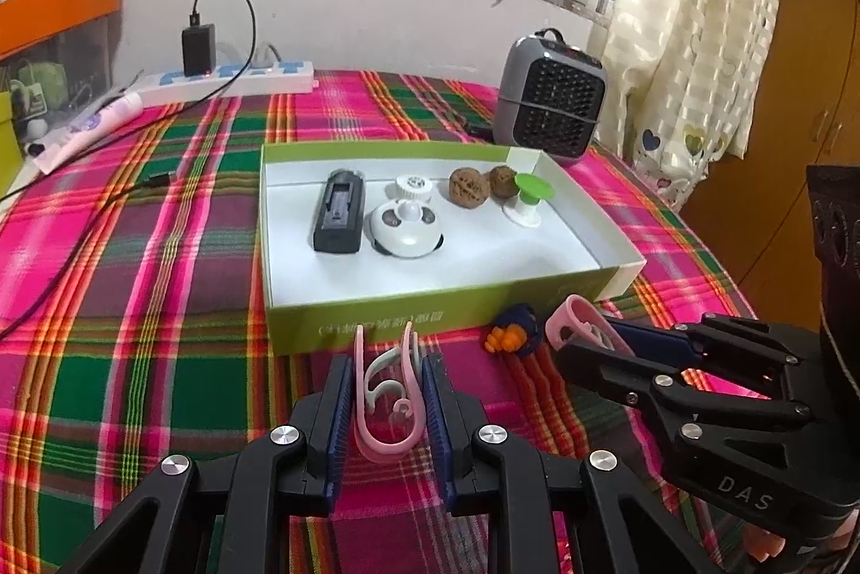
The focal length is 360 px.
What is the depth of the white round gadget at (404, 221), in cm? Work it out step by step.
True size ≈ 3.6 cm
Opposite edges: (403, 199), (407, 258)
Size in pixels = √((407 - 403)² + (258 - 199)²) = 59 px
Depth = focal length × true size / size in pixels = 360 × 3.6 / 59 = 22.0 cm
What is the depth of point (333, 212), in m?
0.212
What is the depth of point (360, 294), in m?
0.197
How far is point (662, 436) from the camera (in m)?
0.081
